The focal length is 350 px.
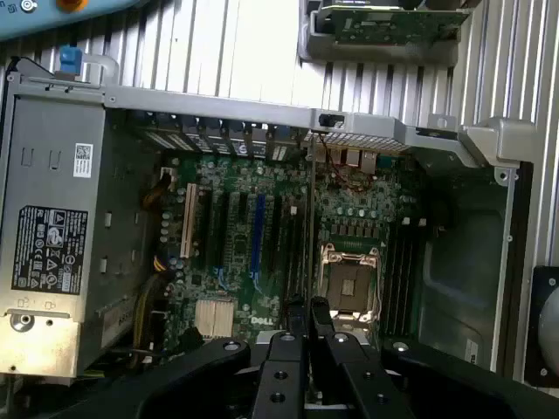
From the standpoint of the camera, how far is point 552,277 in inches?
16.80

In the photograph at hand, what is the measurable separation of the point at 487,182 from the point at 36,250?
380 mm

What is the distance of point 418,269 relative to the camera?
428mm

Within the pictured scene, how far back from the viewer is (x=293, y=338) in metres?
0.113

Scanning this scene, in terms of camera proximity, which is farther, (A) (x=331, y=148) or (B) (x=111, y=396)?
(A) (x=331, y=148)

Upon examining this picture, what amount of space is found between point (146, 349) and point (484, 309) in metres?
0.319

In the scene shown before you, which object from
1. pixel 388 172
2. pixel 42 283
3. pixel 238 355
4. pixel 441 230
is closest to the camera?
pixel 238 355

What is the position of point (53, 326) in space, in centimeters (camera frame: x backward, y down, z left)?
(-25.9, 8.6, 17.1)

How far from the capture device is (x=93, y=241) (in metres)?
0.264

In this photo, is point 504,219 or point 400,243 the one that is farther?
point 400,243

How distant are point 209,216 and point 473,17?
42.8cm

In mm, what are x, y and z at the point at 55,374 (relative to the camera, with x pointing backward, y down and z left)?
(-261, 124, 172)

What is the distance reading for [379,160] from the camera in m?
0.417

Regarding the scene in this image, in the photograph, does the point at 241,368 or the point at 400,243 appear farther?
the point at 400,243

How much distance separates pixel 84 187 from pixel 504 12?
0.544 meters

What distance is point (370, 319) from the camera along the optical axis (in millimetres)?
422

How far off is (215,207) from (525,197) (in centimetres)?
30.9

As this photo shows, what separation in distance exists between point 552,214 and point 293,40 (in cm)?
40.3

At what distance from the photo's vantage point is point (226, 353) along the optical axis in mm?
98

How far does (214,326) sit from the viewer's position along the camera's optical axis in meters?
0.406

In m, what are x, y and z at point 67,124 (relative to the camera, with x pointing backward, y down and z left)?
(-0.259, -0.068, 0.161)

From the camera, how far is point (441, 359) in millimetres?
96

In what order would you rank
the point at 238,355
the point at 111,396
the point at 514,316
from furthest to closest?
the point at 514,316 → the point at 238,355 → the point at 111,396
